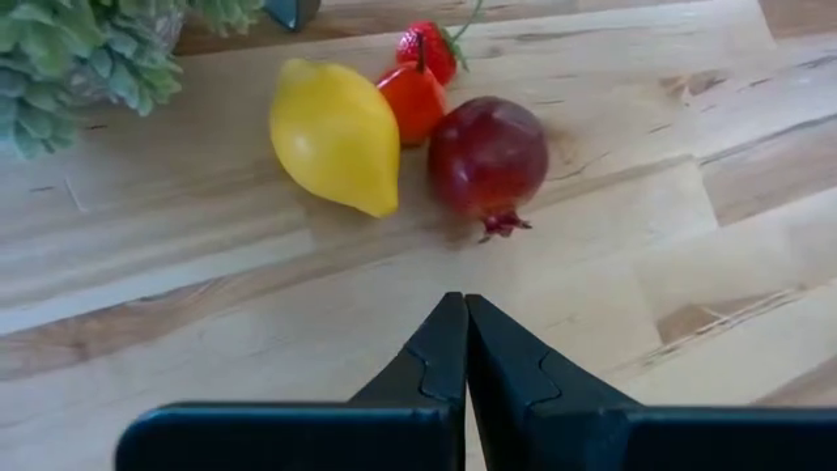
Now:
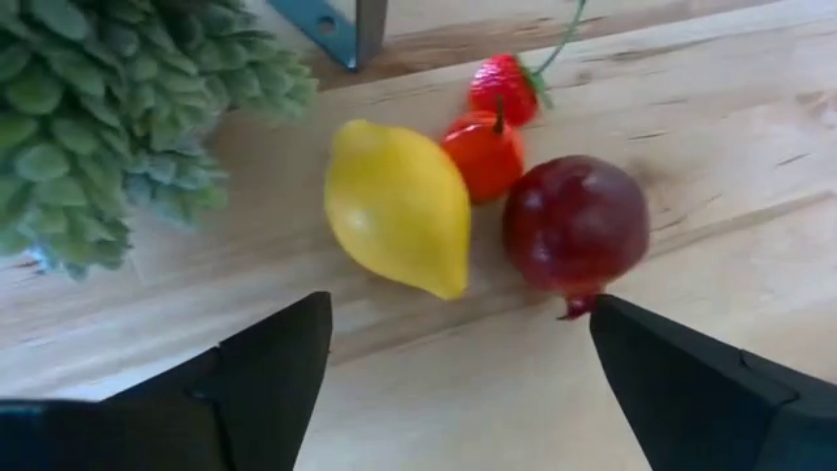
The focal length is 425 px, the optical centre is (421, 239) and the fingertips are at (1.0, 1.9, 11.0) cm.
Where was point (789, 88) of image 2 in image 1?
[654, 72]
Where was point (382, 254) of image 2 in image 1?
[321, 174]
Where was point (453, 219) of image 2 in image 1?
[384, 145]
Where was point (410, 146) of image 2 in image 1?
[345, 79]
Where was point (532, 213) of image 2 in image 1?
[451, 143]
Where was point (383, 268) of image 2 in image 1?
[322, 189]
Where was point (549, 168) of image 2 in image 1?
[465, 106]
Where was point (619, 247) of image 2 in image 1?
[524, 168]
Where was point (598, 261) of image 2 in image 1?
[508, 177]
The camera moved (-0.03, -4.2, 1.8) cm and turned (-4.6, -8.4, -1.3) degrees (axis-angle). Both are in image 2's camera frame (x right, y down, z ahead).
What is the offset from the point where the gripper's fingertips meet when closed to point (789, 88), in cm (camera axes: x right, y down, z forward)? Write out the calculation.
Match in image 1: (654, 72)
Lens distortion: small
Corrected for the turn = (654, 72) rotated by (4.6, 8.4, 1.3) degrees = (759, 18)
Shift in y = 18 - 88 = -70 px
Pixels from centre = 18 - 239 = -221 px
Depth = (focal length * move down - pixels from centre * move ahead) / shift = (425 * (-4.2) - (-221) * 1.8) / (-70) = (-1785 - (-397.8)) / (-70) = -1387.2 / (-70) = 19.8 cm
Right of the camera ≈ 17.4 cm
Down from the camera ≈ -7.1 cm
Offset = (right, down, depth) - fingertips = (17.4, -7.1, 19.8) - (1.0, 1.9, 11.0) = (16.4, -9.0, 8.8) cm
Between the fingers? no
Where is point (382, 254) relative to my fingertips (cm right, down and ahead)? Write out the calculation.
Match in image 1: (321, 174)
Lens distortion: small
Corrected for the turn = (321, 174) rotated by (4.6, 8.4, 1.3) degrees = (386, 139)
Shift in y = 139 - 254 = -115 px
Pixels from centre = 139 - 239 = -100 px
Depth = (focal length * move down - pixels from centre * move ahead) / shift = (425 * (-4.2) - (-100) * 1.8) / (-115) = (-1785 - (-180)) / (-115) = -1605 / (-115) = 14.0 cm
Right of the camera = (x - centre x) * depth / focal length = (382 - 421) * 14.0 / 425 = -1.3 cm
Down from the camera = (y - centre y) * depth / focal length = (254 - 239) * 14.0 / 425 = 0.5 cm
Offset = (right, down, depth) - fingertips = (-1.3, 0.5, 14.0) - (1.0, 1.9, 11.0) = (-2.3, -1.4, 3.0) cm
Between the fingers? no
